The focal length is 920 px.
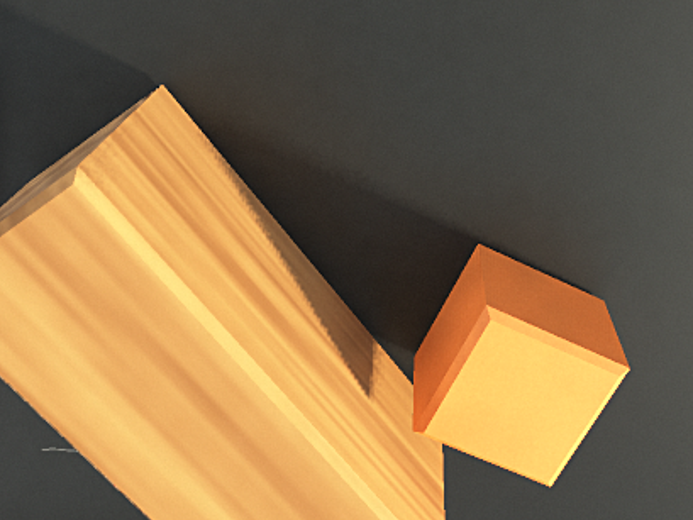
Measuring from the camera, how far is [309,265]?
0.175 meters

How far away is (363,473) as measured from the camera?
0.146 m

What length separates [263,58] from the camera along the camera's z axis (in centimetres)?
16.2

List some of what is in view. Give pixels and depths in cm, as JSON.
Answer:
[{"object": "block", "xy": [204, 371], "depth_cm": 13.6}, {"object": "cube", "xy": [515, 366], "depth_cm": 15.3}]

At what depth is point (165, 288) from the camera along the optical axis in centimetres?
13.1

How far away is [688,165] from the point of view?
0.164m

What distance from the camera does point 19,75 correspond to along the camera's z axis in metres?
0.167

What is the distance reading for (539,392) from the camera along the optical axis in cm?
15.4

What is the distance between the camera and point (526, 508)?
0.654ft
